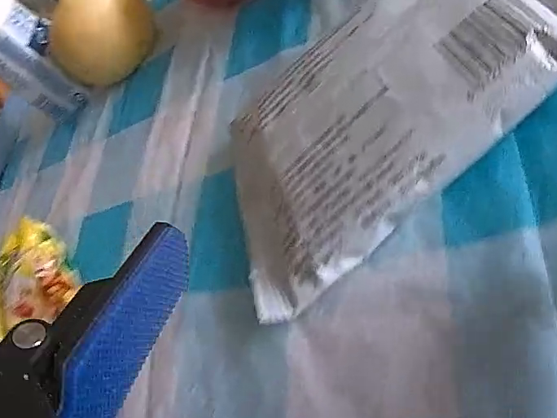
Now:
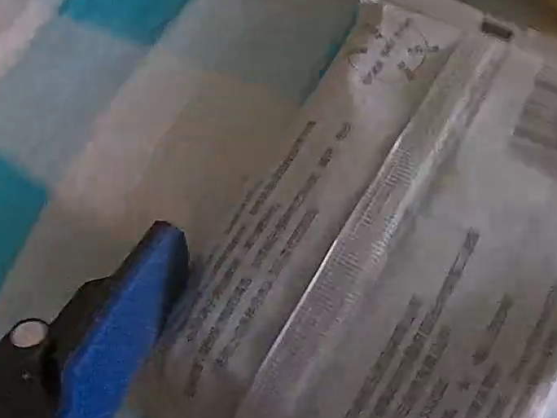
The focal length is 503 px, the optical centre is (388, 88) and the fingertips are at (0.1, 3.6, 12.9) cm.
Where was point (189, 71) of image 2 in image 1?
[177, 106]
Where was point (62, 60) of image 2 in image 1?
[120, 150]
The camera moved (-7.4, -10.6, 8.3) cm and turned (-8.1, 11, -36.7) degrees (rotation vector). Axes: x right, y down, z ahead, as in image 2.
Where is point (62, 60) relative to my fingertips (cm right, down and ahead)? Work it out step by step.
In image 1: (120, 150)
Lens distortion: too large to triangulate
Depth ≈ 14.7 cm
Right of the camera ≈ -11.3 cm
Down from the camera ≈ -0.9 cm
From the fingertips = (right, down, depth) − fingertips = (-11.3, -0.9, 14.7) − (0.1, 3.6, 12.9) = (-11.4, -4.5, 1.8) cm
Would closing now pinch that exact spot? no
